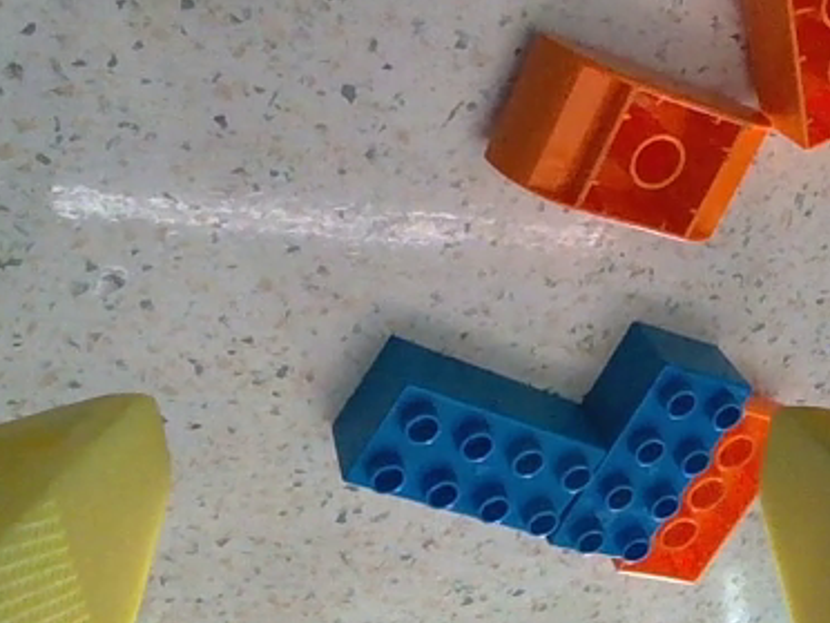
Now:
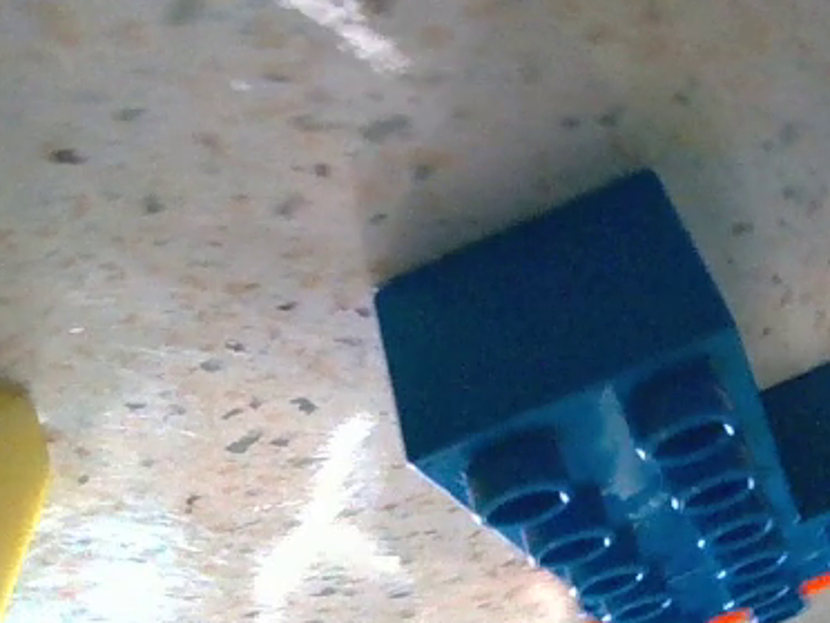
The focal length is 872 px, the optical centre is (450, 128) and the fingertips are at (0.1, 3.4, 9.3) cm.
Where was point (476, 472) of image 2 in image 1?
[367, 471]
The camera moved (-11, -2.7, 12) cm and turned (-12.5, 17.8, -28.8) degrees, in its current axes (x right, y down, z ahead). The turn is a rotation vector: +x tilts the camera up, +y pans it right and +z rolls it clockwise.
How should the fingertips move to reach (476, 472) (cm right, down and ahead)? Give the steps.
Same point in image 1: (367, 471)
Lens distortion: small
With the camera's turn undone = (367, 471) rotated by (12.5, -17.8, 28.8) degrees = (-23, 142)
Shift in x = -23 - 476 = -499 px
Pixels from centre = -23 - 450 = -473 px
Depth = (focal length * move right - pixels from centre * move ahead) / shift = (872 * (-11) - (-473) * 12) / (-499) = (-9592 - (-5676)) / (-499) = -3916 / (-499) = 7.8 cm
Right of the camera = (x - centre x) * depth / focal length = (476 - 450) * 7.8 / 872 = 0.2 cm
Down from the camera = (y - centre y) * depth / focal length = (472 - 128) * 7.8 / 872 = 3.1 cm
From the fingertips = (right, down, depth) - fingertips = (0.2, 3.1, 7.8) - (0.1, 3.4, 9.3) = (0.1, -0.3, -1.5) cm
Would the fingertips close on that exact spot? yes
